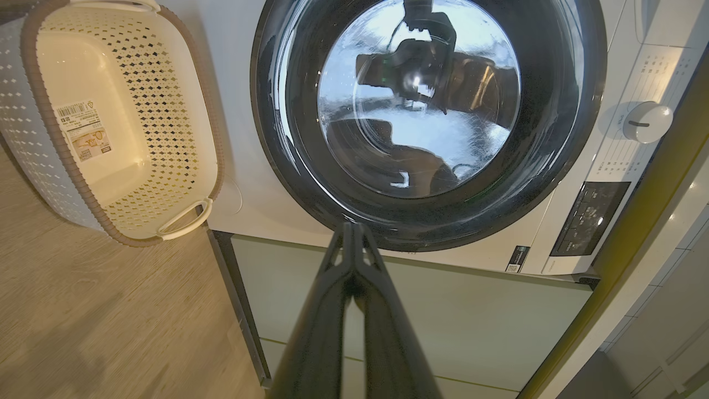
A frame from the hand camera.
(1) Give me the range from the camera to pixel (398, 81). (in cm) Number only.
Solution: 41.0
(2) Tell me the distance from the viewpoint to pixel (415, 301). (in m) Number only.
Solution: 0.602
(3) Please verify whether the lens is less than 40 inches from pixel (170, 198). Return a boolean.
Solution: true
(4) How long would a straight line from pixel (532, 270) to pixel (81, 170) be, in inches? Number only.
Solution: 29.8
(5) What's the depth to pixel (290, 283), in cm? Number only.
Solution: 67.2
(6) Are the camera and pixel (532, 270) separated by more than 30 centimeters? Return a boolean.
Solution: true
